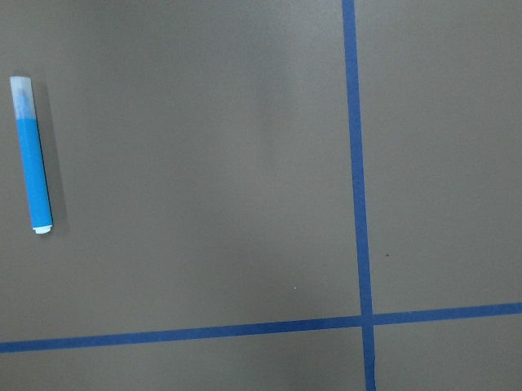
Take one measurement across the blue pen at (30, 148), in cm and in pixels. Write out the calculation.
True span: about 13.4 cm
Opposite edges: (19, 76), (43, 233)
Apparent span = sqrt((43 - 19)^2 + (233 - 76)^2) = 159 px
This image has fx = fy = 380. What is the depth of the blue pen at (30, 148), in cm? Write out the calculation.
Distance from the camera = focal length * true span / apparent span = 380 * 13.4 / 159 = 32.0 cm
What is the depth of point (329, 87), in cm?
31.9
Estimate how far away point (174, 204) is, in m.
0.330
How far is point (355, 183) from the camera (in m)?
0.325
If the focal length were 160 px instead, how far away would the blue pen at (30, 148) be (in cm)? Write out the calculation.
Distance from the camera = focal length * true span / apparent span = 160 * 13.4 / 159 = 13.5 cm
